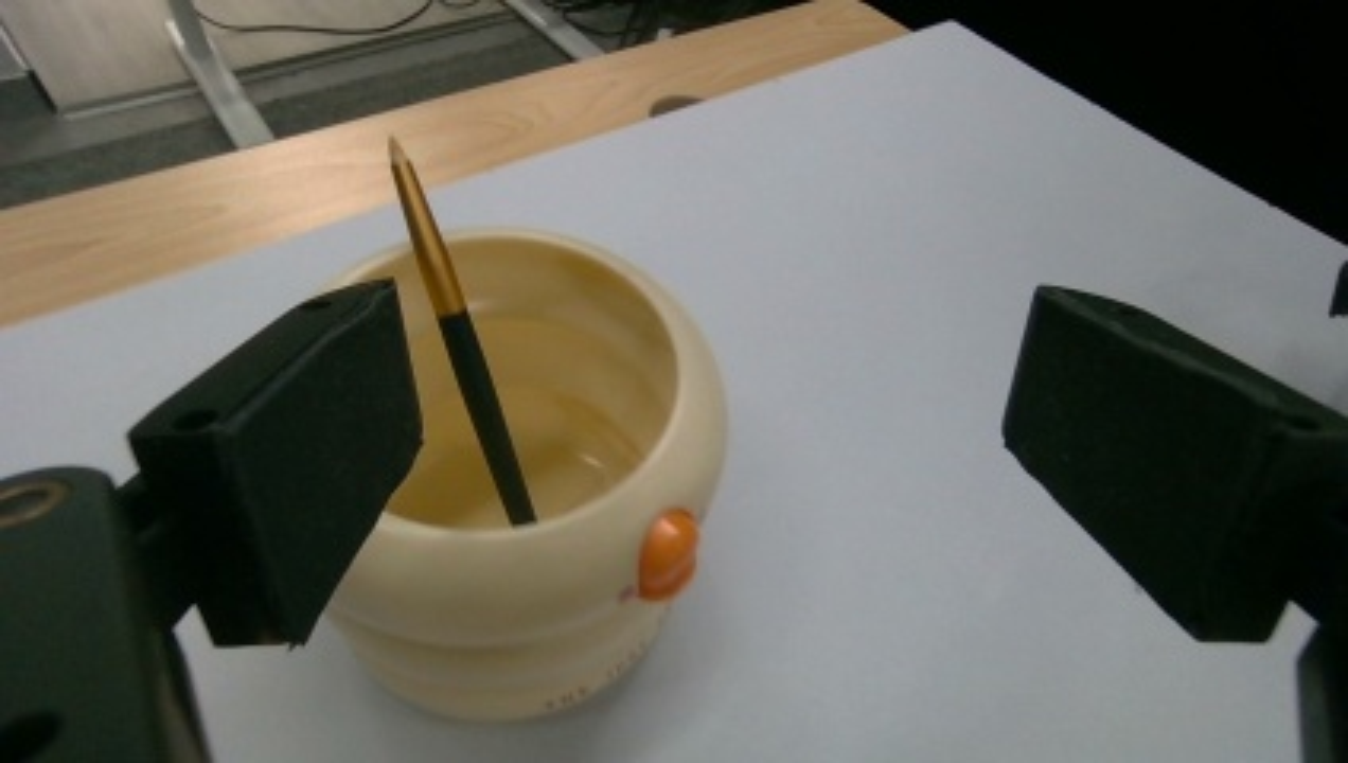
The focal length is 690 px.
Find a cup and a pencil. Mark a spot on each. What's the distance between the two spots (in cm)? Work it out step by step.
Cup: at (494, 615), depth ≈ 12.4 cm
Pencil: at (433, 255), depth ≈ 15.4 cm
Offset across the image ≈ 7.3 cm
Depth offset = 15.4 - 12.4 = 3.0 cm
Total distance = √(offset across the image² + depth offset²) = √(7.3² + 3.0²) = 7.9 cm
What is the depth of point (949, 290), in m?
0.33
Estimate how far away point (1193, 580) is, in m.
0.07
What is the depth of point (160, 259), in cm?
30.1
